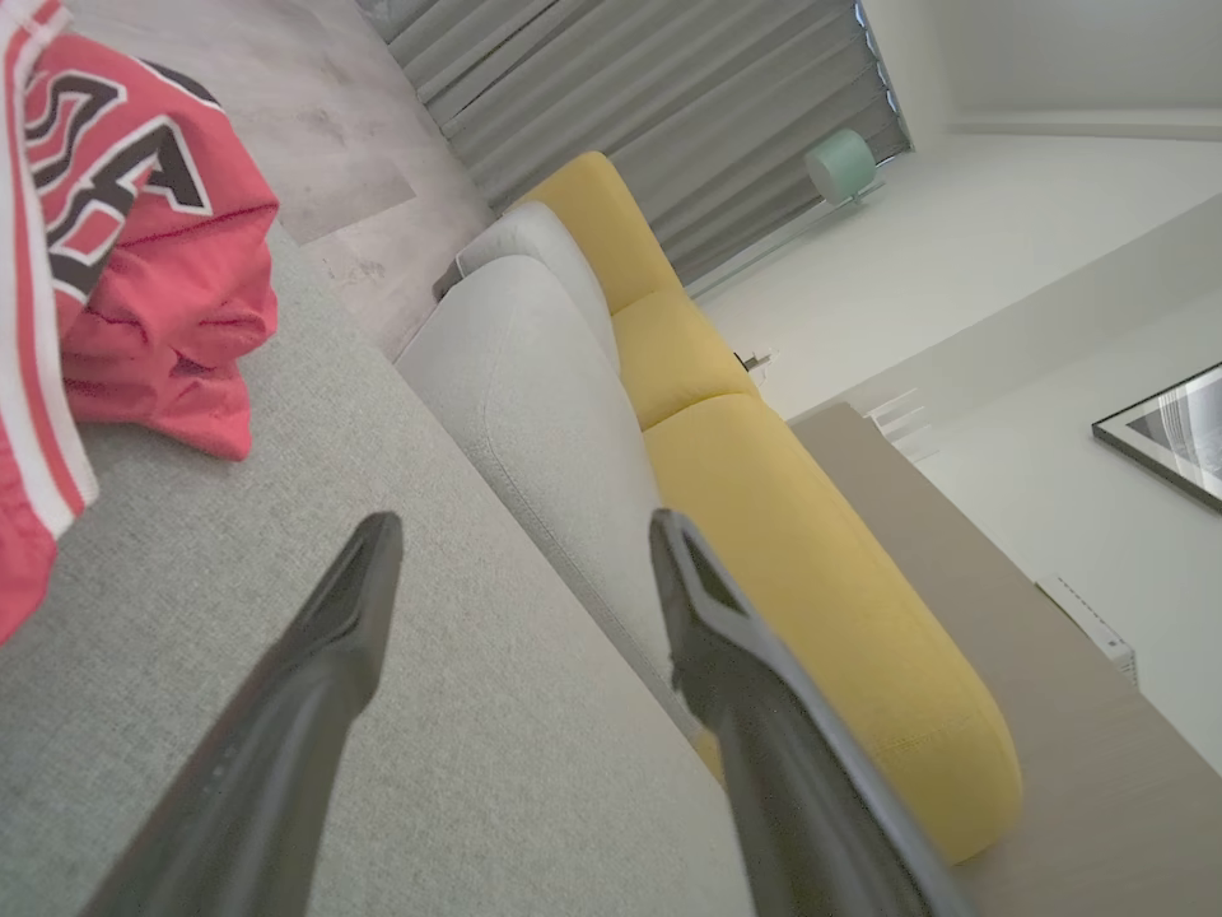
Estimate the physical length of the red garment at pixel (148, 180) from the picture. Report lengths in centimetres. Digits only. 10.1
Between the yellow cushion at pixel (742, 479) and the red garment at pixel (148, 180), what's closest to the camera? red garment
